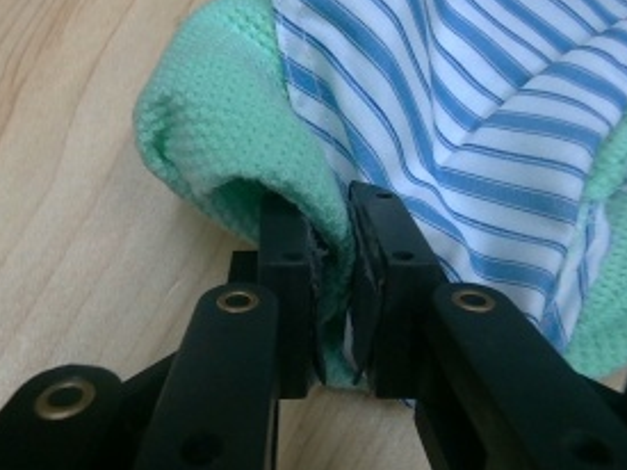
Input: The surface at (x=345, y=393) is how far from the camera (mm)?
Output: 108 mm
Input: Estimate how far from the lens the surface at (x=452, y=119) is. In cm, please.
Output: 12.1 cm
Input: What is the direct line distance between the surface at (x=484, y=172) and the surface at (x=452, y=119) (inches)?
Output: 0.7 in
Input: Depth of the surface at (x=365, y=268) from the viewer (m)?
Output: 0.087 m
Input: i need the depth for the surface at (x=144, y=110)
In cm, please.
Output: 9.2 cm
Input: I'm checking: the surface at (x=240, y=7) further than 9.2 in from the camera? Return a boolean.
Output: false
